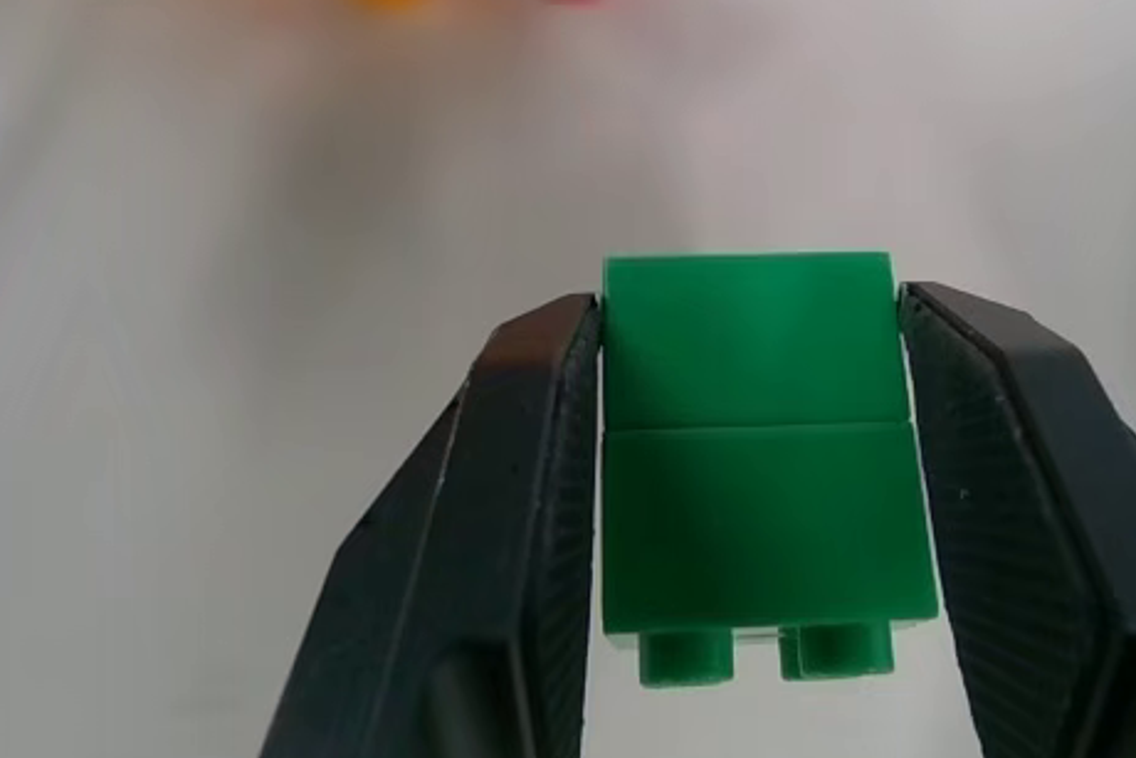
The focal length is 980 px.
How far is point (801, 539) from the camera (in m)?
0.091
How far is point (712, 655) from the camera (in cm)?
9.0
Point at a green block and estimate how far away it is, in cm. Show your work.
Pixel: (764, 443)
Edges: (760, 255), (772, 628)
Apparent size = √((772 − 760)² + (628 − 255)²) = 373 px
Real size ≈ 3.7 cm
Depth = focal length × real size / apparent size = 980 × 3.7 / 373 = 9.7 cm
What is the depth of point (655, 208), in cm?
20.3
